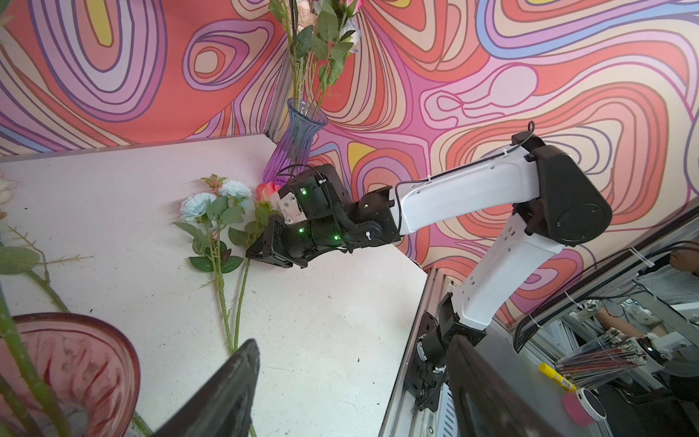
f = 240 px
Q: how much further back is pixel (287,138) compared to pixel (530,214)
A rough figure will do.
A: approximately 10in
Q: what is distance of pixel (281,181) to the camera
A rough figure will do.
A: approximately 25in
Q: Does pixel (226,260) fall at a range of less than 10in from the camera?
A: no
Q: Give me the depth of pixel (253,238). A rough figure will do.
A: approximately 20in
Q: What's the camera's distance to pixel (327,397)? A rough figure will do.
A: approximately 15in
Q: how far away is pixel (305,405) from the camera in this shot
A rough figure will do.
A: approximately 14in
